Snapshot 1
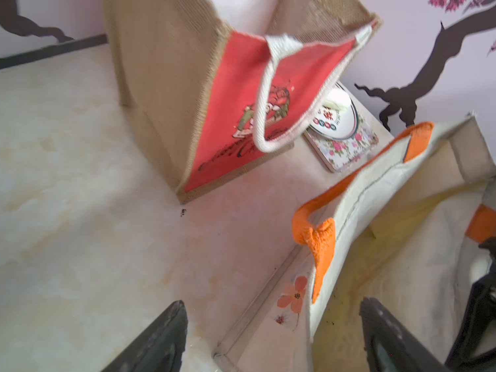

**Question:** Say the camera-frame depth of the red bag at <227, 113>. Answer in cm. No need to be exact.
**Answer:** 22 centimetres

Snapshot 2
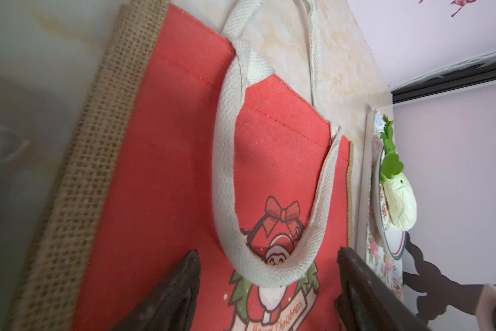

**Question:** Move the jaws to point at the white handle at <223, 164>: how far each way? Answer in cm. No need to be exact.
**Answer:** Left by 2 centimetres / up by 3 centimetres

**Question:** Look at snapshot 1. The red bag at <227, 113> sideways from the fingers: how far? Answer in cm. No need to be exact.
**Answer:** Left by 4 centimetres

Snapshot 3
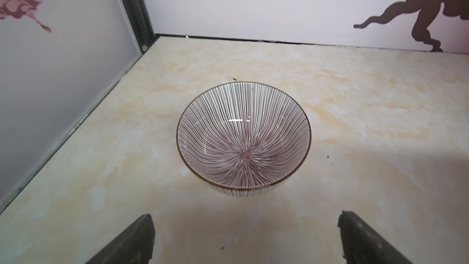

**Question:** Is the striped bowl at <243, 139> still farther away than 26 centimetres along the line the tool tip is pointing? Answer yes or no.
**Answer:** No

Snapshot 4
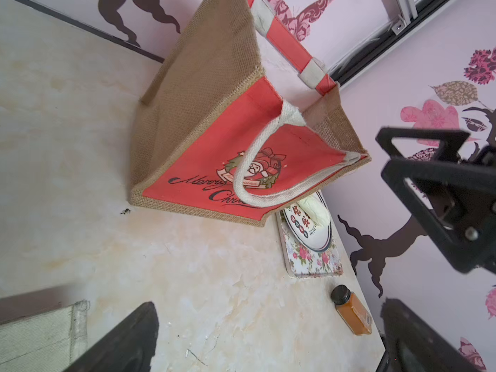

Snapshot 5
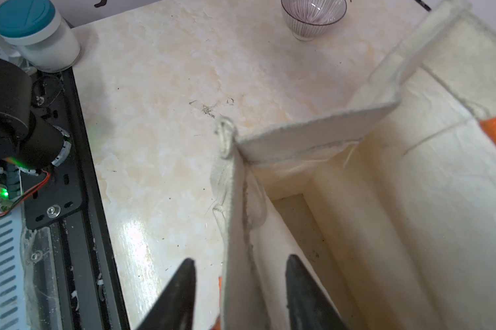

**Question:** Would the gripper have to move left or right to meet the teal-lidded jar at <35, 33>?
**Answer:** Left

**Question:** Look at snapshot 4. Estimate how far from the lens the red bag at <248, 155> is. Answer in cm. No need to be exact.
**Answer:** 24 centimetres

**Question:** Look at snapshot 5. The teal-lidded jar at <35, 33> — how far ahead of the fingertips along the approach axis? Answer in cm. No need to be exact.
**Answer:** 30 centimetres

